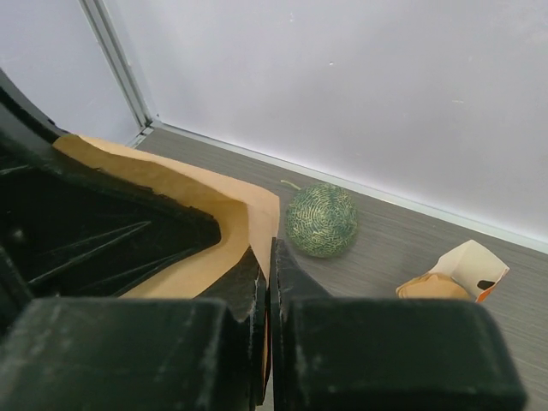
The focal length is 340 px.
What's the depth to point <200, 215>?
approx. 159 mm
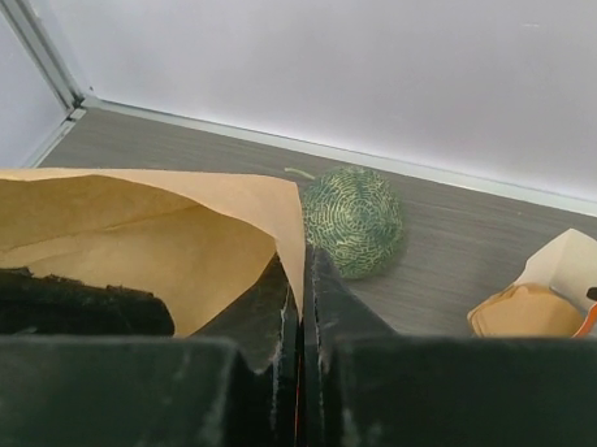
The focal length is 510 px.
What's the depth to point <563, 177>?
approx. 605 mm
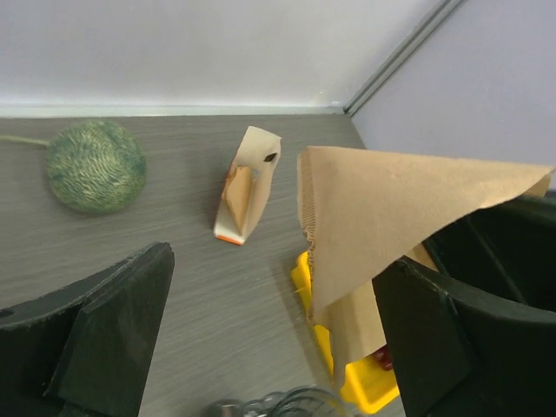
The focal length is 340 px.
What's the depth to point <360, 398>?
approx. 474 mm
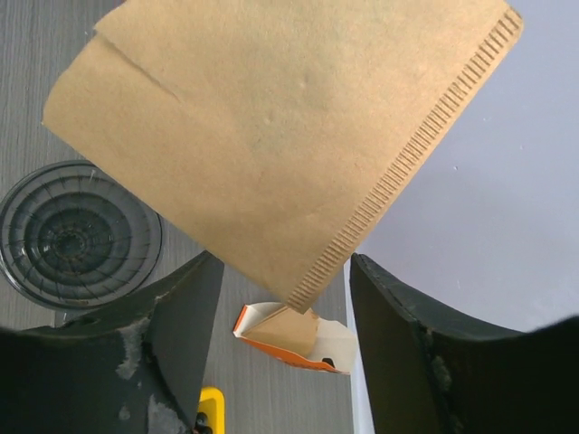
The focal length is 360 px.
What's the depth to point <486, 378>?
approx. 52 mm
